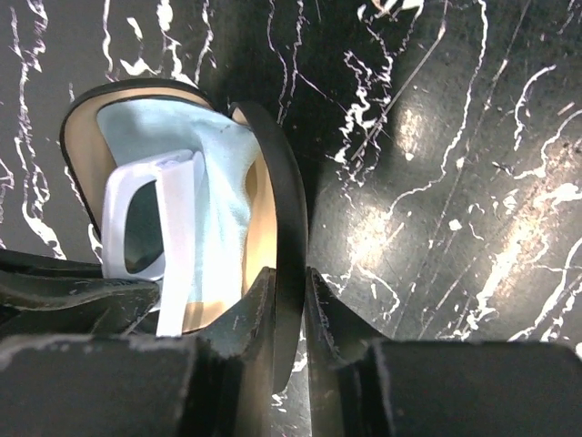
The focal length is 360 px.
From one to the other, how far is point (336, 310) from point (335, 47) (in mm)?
139

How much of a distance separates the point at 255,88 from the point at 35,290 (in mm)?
142

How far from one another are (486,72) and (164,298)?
187 millimetres

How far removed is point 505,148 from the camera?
182 millimetres

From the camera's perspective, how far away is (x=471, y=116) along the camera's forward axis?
179 millimetres

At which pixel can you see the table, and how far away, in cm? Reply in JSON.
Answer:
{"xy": [436, 181], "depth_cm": 19.5}

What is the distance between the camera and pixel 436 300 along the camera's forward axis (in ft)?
0.74

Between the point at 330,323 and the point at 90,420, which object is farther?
the point at 330,323

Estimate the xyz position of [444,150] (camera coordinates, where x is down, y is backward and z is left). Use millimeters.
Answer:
(-38, -188, -79)

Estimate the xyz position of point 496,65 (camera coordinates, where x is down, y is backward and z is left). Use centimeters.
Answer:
(-7.5, -16.8, -9.7)

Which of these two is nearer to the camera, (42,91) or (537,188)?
(537,188)

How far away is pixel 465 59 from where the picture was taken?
0.558ft

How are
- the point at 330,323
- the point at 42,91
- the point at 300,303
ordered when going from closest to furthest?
the point at 330,323
the point at 300,303
the point at 42,91

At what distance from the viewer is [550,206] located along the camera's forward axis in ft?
0.62

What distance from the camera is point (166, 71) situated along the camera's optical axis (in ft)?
0.66

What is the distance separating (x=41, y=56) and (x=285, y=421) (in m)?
0.32

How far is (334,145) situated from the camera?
19.9 centimetres

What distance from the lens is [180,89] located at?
0.449ft
